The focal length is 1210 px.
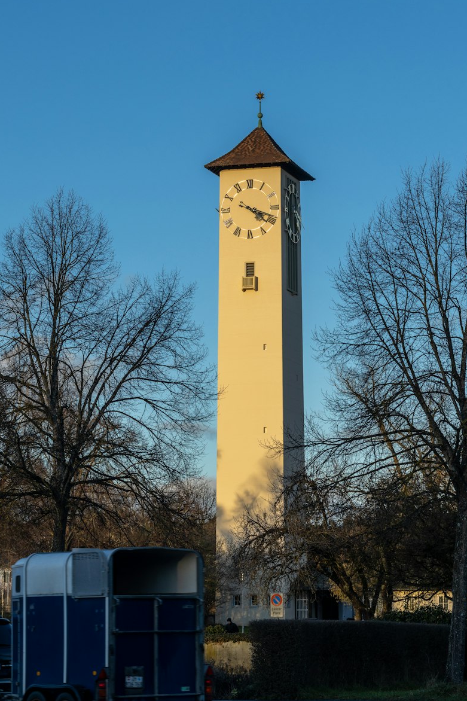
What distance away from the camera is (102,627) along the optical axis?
1740 cm

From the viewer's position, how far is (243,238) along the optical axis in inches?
2673

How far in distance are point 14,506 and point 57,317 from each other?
5202mm

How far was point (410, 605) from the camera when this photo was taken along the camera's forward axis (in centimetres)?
5889

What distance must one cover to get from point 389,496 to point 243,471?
37.7 m

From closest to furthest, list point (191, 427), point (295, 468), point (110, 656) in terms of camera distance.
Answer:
1. point (110, 656)
2. point (191, 427)
3. point (295, 468)

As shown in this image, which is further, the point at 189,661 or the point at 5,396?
the point at 5,396

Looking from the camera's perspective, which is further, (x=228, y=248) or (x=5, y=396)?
(x=228, y=248)

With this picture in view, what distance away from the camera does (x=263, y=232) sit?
67.7 meters

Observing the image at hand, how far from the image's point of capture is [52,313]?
108 feet

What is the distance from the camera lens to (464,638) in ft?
98.7

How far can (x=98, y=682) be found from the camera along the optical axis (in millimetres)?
17159

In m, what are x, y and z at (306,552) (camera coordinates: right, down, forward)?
(2.40, 6.65, 39.93)

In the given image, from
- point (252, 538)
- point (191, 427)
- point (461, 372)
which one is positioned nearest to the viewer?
point (461, 372)

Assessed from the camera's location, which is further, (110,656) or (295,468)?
(295,468)

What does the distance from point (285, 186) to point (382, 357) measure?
41.2 meters

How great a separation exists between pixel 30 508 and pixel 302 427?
35343 millimetres

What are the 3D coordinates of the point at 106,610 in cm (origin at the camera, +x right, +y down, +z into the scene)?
(-181, 370, 1736)

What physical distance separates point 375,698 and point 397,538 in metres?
4.10

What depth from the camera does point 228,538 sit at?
6471cm

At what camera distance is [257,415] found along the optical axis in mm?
65759

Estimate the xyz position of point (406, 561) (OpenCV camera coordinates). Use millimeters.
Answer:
(5903, 7193, 41310)

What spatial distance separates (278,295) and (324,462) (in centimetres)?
3751
